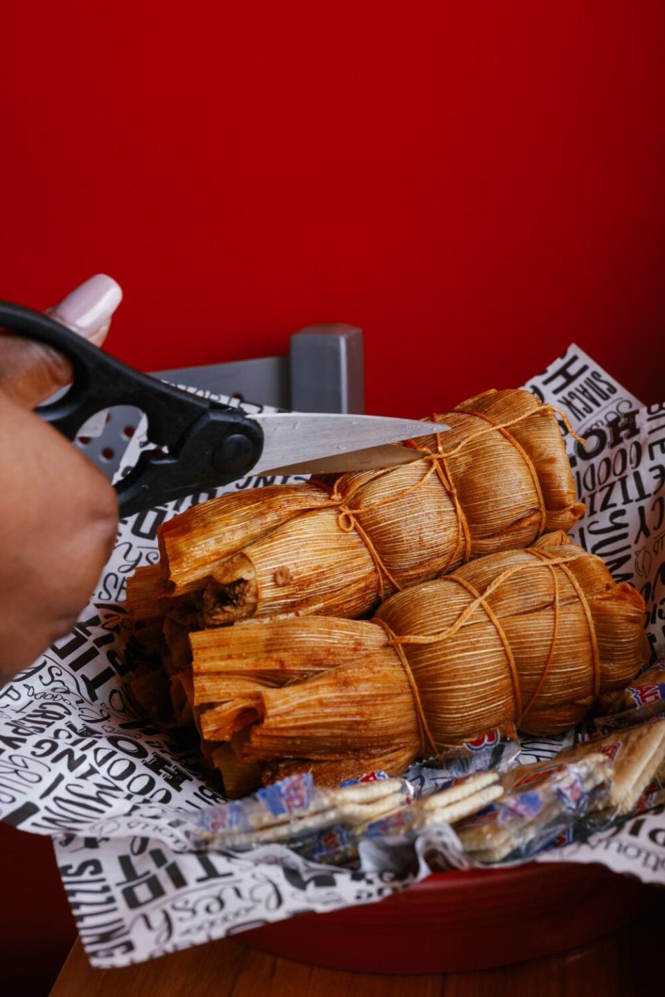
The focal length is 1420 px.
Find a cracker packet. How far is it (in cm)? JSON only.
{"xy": [297, 810], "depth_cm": 50.6}
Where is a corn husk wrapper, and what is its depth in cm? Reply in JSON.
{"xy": [426, 665], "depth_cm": 57.9}
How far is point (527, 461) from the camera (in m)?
0.64
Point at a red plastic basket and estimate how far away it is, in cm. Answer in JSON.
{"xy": [467, 919], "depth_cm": 49.3}
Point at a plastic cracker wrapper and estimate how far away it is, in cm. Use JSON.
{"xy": [535, 810], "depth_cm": 51.0}
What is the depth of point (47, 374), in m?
0.48
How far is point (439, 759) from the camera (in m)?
0.59
